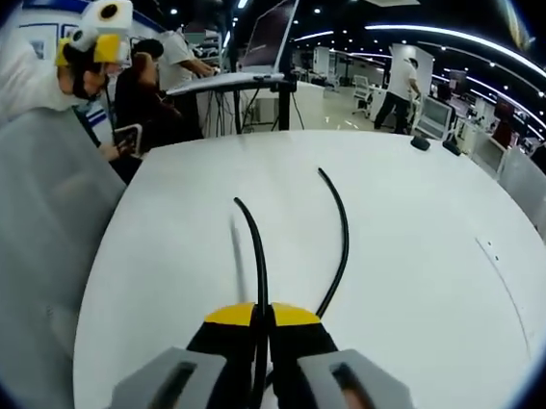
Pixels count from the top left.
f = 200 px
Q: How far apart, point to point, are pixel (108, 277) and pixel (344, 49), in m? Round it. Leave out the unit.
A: 6.72
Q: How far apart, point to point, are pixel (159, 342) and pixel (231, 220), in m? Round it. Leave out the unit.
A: 0.16
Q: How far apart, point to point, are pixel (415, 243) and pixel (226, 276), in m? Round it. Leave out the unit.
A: 0.23
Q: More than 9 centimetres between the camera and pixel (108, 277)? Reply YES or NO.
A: YES.
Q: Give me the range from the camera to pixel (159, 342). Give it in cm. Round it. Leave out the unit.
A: 12
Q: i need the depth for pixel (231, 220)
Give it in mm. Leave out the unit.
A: 241
